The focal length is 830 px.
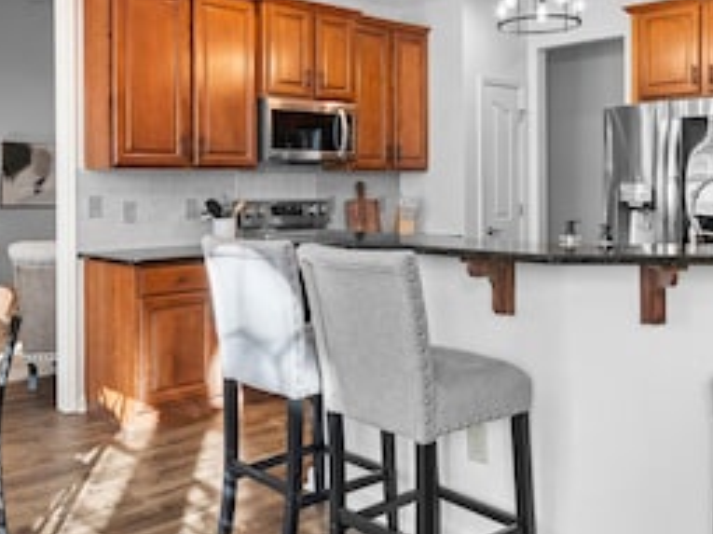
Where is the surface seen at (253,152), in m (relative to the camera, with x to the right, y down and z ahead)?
(-0.65, -0.73, 5.16)

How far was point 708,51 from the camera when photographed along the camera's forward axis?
5.04 meters

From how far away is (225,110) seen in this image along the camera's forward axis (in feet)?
16.3

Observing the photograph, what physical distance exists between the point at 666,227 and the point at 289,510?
3.28m

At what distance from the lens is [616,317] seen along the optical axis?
242 cm

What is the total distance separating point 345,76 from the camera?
18.4ft

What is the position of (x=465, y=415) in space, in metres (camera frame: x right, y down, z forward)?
(0.29, 0.39, 2.28)

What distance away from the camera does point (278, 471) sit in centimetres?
356

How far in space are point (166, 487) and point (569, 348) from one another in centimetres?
181

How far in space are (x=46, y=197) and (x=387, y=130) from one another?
4.89 metres

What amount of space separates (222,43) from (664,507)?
3621 mm

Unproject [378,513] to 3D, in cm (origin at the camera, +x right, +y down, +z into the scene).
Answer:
(7, 73, 256)

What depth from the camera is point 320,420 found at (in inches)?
120

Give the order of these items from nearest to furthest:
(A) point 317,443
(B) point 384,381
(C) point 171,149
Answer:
(B) point 384,381
(A) point 317,443
(C) point 171,149

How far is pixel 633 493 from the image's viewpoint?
2.47 meters

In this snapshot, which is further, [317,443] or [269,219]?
[269,219]

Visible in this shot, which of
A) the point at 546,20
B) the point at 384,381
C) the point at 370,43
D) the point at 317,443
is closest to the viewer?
the point at 384,381

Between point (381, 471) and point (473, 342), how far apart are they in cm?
53

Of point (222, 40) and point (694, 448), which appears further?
point (222, 40)

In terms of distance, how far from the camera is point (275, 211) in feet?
18.3

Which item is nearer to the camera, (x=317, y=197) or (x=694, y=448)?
(x=694, y=448)

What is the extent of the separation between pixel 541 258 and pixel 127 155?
116 inches

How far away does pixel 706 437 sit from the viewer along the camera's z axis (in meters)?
2.42
